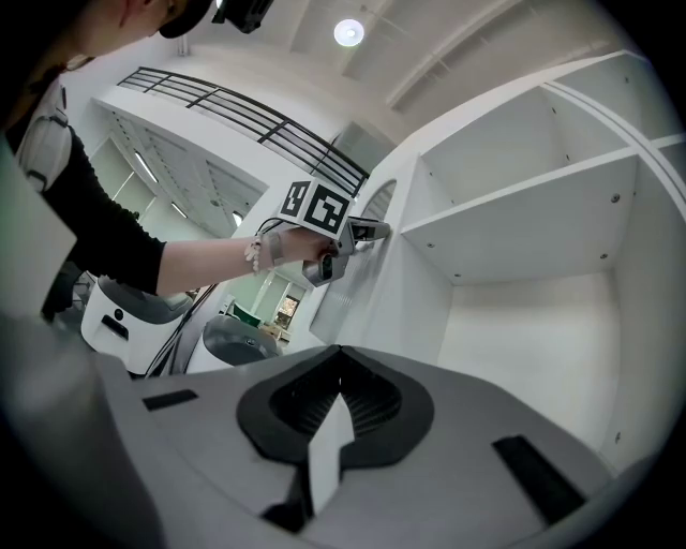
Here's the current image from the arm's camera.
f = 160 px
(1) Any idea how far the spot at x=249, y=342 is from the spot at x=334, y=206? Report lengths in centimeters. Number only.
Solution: 85.9
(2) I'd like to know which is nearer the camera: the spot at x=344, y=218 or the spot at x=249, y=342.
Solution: spot at x=344, y=218
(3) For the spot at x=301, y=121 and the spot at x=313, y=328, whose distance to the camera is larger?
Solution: spot at x=301, y=121
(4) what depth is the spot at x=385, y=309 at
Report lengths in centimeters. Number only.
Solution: 27.0
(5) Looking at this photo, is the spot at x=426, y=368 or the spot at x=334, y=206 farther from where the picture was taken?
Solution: spot at x=334, y=206
